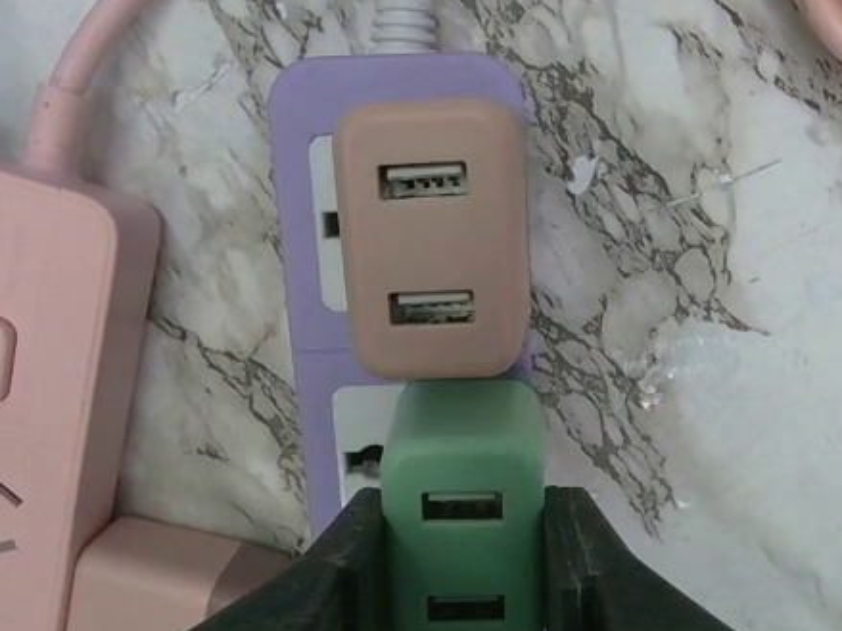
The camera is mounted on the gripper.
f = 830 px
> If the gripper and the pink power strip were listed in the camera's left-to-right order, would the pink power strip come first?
yes
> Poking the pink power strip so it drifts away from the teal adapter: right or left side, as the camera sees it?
right
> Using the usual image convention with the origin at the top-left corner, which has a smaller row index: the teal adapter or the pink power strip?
the pink power strip
